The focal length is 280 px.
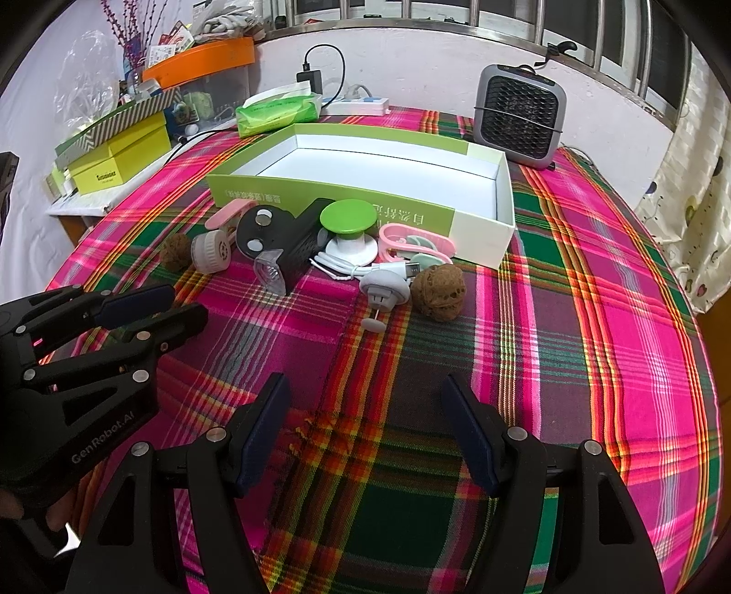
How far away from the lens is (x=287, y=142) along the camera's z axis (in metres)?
0.284

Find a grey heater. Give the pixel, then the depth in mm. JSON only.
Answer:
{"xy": [519, 119], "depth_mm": 252}

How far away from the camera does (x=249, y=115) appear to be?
0.350 metres

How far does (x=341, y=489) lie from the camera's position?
94 mm

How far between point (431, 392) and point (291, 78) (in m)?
0.741

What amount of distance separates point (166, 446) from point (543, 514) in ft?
0.586

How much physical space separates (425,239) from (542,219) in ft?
0.468

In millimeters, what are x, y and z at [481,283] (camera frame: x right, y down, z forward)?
(73, -14, 163)

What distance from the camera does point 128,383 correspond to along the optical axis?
7.2 centimetres

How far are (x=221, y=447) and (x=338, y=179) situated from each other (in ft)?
0.777

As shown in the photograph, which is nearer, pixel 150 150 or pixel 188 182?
pixel 188 182

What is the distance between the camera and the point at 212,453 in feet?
0.207

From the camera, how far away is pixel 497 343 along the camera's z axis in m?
0.136

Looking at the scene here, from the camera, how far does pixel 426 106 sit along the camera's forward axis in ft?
1.601

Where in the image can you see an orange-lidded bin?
[201,60]

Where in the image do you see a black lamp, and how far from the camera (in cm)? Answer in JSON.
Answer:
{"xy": [293, 256], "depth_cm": 14.6}

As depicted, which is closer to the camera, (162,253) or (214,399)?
(214,399)

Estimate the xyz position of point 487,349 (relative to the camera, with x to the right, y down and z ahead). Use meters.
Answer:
(0.064, 0.022, 0.134)

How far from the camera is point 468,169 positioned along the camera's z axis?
25.7 centimetres

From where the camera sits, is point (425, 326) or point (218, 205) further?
point (218, 205)

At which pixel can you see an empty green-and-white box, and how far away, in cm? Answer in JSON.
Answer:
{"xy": [350, 166], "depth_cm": 26.0}
